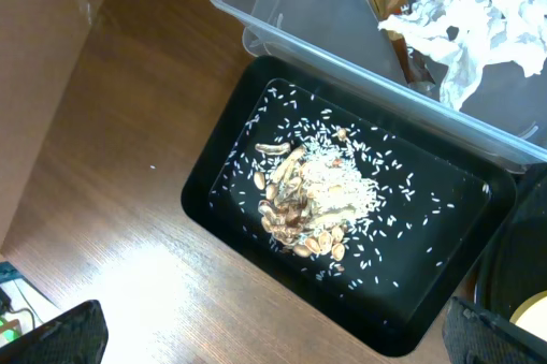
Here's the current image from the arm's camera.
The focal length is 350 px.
The black tray at column 386, row 310 sideways from the fingers: how far? No need to be exact. 11 cm to the right
Robot, how far forward along the approach axis is the black tray at column 386, row 310 from your fingertips? No need to be exact. 18 cm
